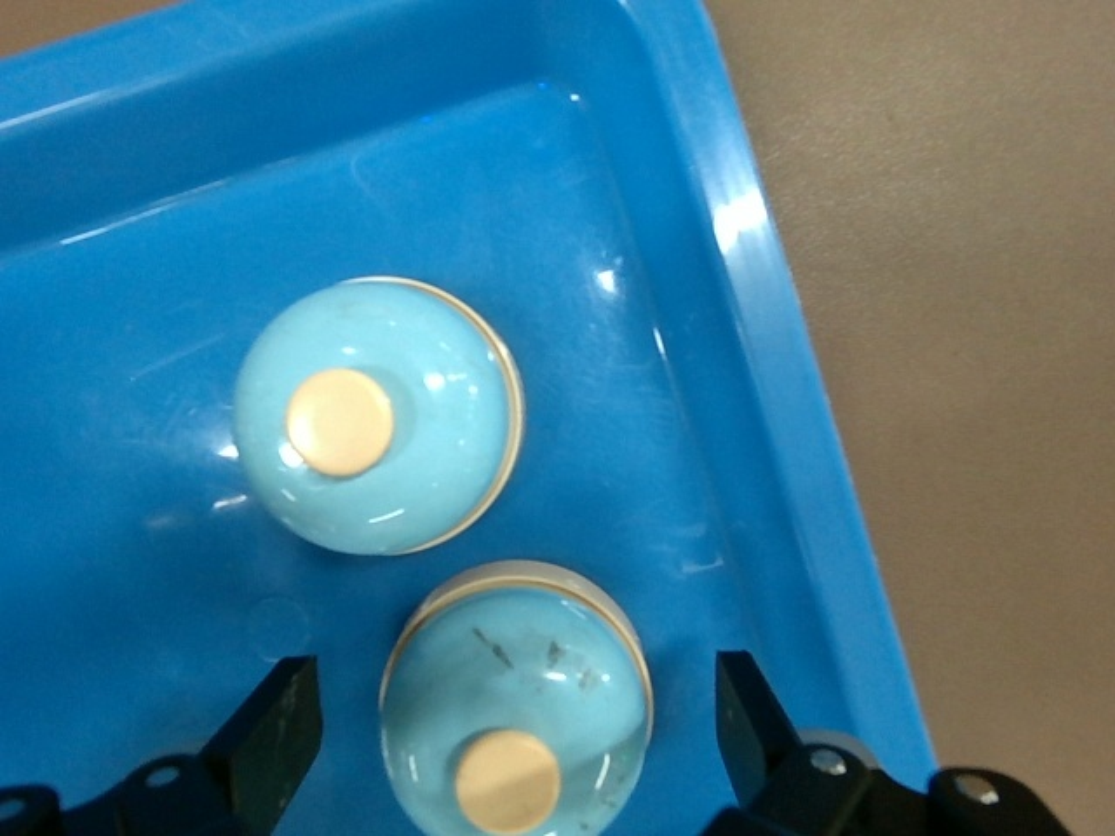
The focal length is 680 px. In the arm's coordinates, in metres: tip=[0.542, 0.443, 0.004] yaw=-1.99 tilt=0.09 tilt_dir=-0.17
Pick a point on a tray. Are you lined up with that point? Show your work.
Tray: pixel (662, 263)
Where the gripper would land: (516, 666)
Error right in the picture: about 0.036 m
Error up in the picture: about 0.096 m
Picture right, in the arm's axes = (cos(yaw), sin(yaw)) = (cos(-1.99), sin(-1.99)) = (-0.407, -0.913)
Picture up, in the arm's axes = (-sin(yaw), cos(yaw)) = (0.913, -0.407)
Move = error right * picture right + error up * picture up = 0.036 * (-0.407, -0.913) + 0.096 * (0.913, -0.407) = (0.073, -0.072) m
Goal = tip + move = (0.542, 0.443) + (0.073, -0.072) = (0.615, 0.371) m
Distance to move = sqrt(0.073^2 + (-0.072)^2) = 0.103 m
Lined up (within 0.02 m)? 0.103 >= 0.02, so no
